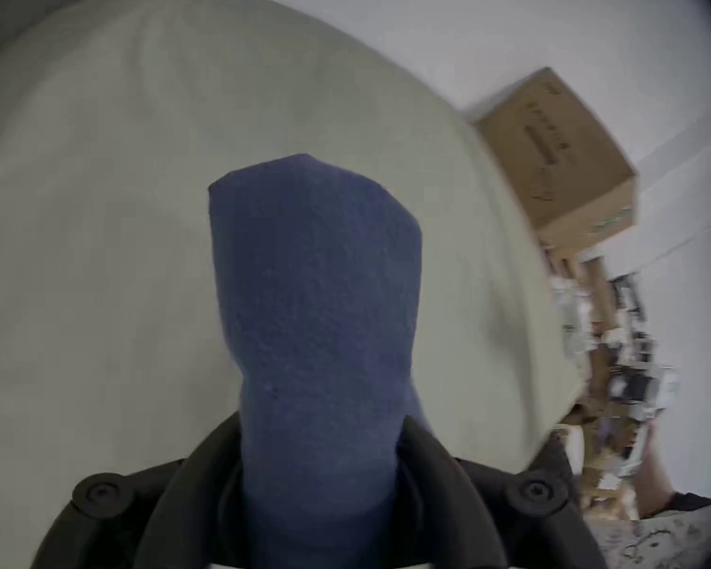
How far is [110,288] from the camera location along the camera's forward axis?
127mm

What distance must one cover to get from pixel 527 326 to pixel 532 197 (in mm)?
744

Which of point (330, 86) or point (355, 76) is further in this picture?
point (355, 76)

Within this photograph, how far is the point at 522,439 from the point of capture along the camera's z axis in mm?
325

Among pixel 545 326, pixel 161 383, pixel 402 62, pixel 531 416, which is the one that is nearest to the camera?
pixel 161 383

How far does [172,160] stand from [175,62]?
187mm

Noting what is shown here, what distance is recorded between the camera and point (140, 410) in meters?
0.12

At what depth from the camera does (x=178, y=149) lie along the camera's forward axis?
182 mm

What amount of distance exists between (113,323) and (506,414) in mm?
437

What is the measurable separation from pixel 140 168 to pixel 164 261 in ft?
0.29

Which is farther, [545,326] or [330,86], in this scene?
[545,326]

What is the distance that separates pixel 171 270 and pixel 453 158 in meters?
0.53

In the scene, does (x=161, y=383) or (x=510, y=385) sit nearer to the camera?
(x=161, y=383)

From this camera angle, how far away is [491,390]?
30.5 cm

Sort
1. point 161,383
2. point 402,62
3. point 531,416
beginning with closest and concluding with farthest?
point 161,383
point 531,416
point 402,62

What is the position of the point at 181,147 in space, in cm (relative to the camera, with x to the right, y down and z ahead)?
(-15.1, -12.3, 18.4)

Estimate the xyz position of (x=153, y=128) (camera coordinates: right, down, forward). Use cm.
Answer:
(-18.1, -14.6, 17.2)

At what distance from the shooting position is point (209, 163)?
196 millimetres

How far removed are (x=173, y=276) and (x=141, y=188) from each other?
8.1 centimetres

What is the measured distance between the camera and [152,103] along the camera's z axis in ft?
0.58

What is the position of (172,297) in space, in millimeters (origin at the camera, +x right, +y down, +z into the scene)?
(-121, 9, 151)

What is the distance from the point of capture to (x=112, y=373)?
0.11 meters

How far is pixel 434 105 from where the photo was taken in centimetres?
60.2
